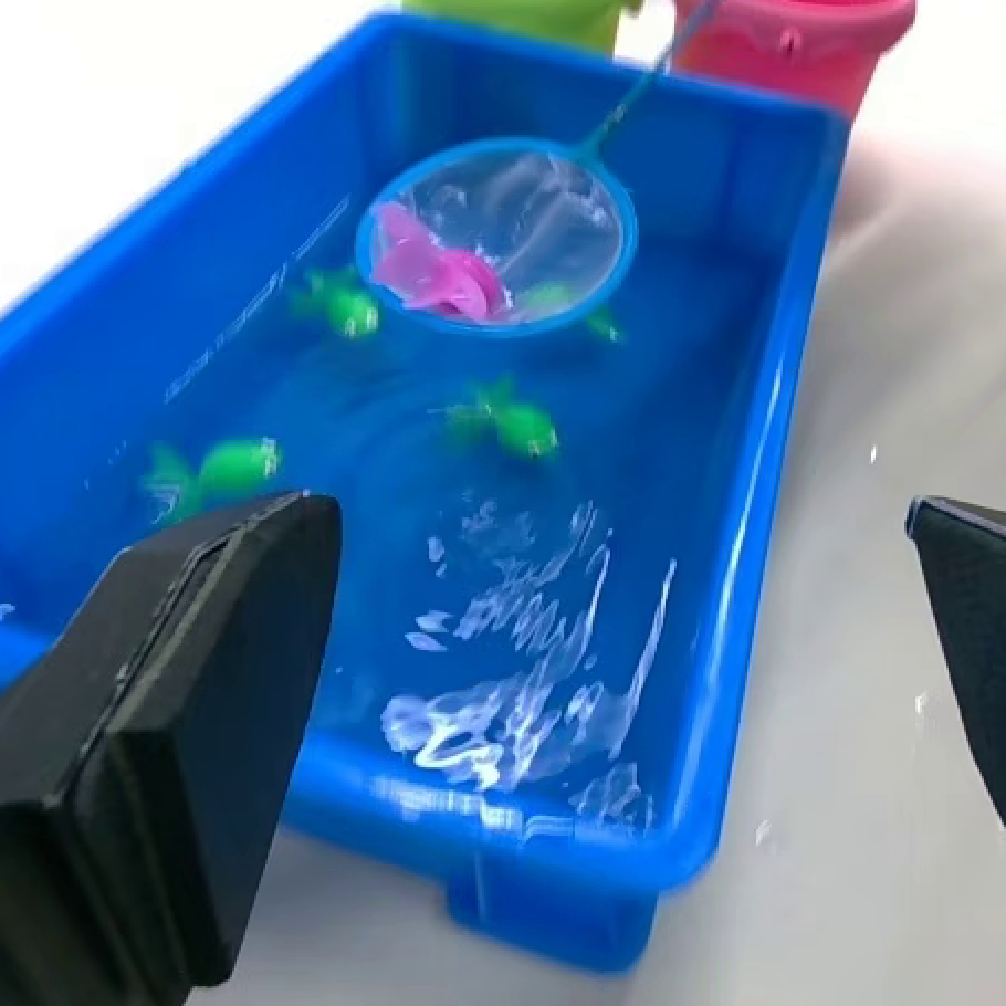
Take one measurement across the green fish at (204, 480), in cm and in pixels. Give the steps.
Actual size ≈ 3.5 cm
Edge pixels: (144, 484), (272, 476)
Size in pixels = √((272 - 144)² + (484 - 476)²) = 128 px
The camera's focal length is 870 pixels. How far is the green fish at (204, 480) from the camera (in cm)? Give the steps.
Depth = focal length × actual size / size in pixels = 870 × 3.5 / 128 = 23.8 cm
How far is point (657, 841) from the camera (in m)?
0.14
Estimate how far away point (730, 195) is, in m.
0.32
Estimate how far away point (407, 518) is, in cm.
25.0
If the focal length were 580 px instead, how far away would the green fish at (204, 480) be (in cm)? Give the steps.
Depth = focal length × actual size / size in pixels = 580 × 3.5 / 128 = 15.9 cm
